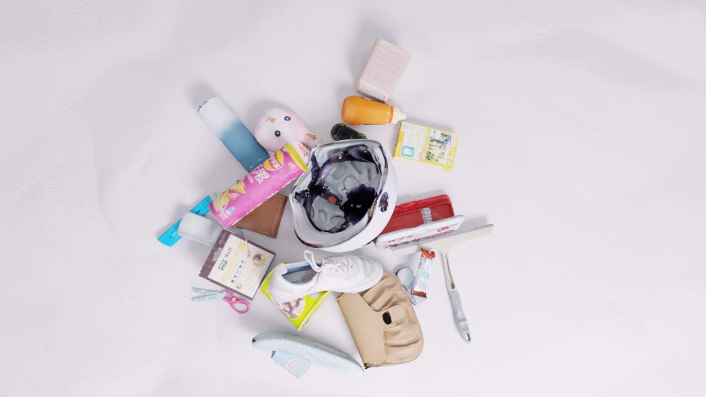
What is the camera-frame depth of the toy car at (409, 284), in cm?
113.3
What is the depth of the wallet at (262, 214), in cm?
112.4
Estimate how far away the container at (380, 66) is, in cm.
116.1
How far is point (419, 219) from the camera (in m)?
1.07
